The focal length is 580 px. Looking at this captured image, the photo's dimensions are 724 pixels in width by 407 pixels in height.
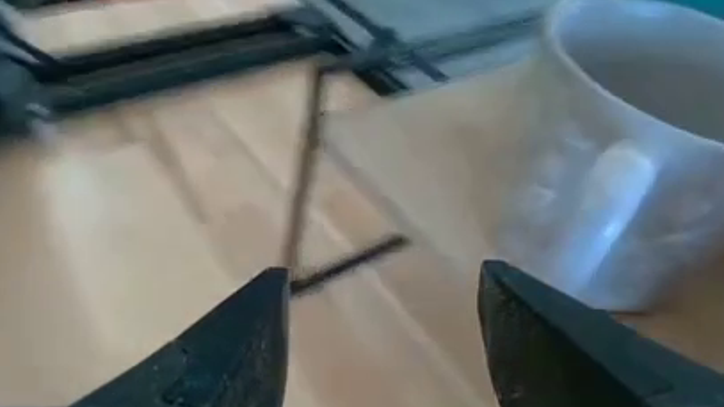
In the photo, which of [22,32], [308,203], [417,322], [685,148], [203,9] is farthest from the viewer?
[203,9]

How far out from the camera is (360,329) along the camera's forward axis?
0.388 meters

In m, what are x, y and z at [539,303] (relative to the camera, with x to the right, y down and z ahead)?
(0.026, 0.015, 0.087)

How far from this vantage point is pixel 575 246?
213mm

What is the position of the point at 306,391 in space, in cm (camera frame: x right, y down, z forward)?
(-3.4, 11.4, 34.9)

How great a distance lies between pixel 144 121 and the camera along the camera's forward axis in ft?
1.660

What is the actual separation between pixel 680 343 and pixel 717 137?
3.25 inches

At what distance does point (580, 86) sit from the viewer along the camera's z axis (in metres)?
0.192

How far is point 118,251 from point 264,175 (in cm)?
13.7

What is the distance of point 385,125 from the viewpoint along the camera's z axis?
0.986 ft

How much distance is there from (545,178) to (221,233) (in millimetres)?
270

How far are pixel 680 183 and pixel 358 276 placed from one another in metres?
0.267

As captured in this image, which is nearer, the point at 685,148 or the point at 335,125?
the point at 685,148

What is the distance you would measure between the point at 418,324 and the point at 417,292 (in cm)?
2.8

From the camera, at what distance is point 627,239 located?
0.201 meters

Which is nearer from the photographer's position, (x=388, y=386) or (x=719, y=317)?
(x=719, y=317)

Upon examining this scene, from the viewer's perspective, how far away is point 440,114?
31.5 centimetres

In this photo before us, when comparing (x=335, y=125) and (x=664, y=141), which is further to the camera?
(x=335, y=125)

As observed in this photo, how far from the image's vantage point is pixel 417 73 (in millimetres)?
587

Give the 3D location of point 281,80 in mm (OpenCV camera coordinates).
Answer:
(-83, -126, 588)

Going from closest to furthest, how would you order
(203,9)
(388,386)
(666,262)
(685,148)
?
(685,148)
(666,262)
(388,386)
(203,9)

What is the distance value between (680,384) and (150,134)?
0.490 m

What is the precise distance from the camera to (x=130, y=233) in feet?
1.350
